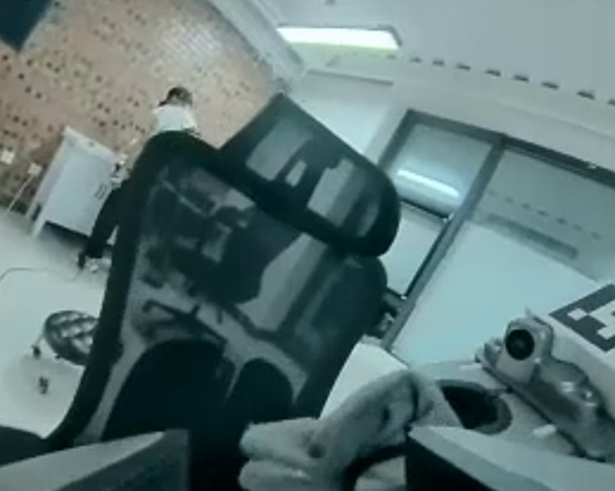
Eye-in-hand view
Depth to the cloth at <338, 458>, please. (in centimeters) Round it.
Answer: 13 cm
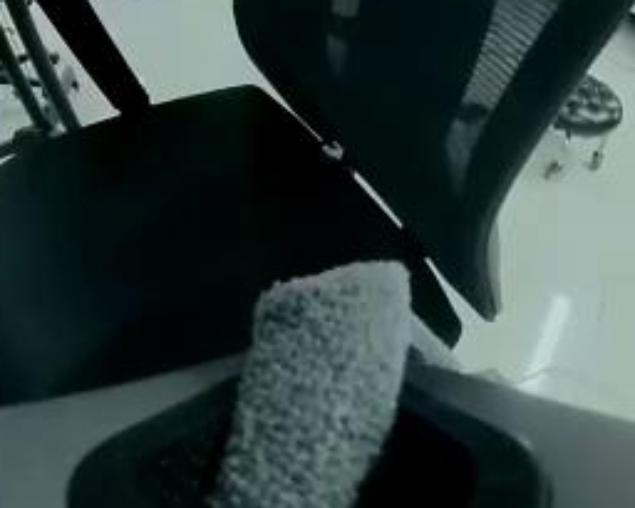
Depth to pixel <167, 48>, please. (in centimeters) Round it.
Answer: 152 cm
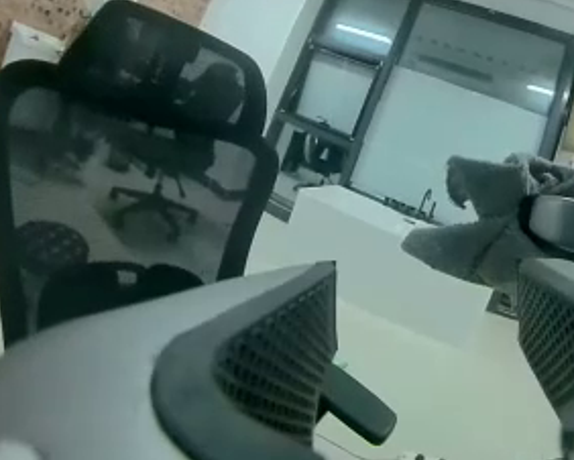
Depth to pixel <359, 204>, please. (in centimeters) Round it.
Answer: 243 cm
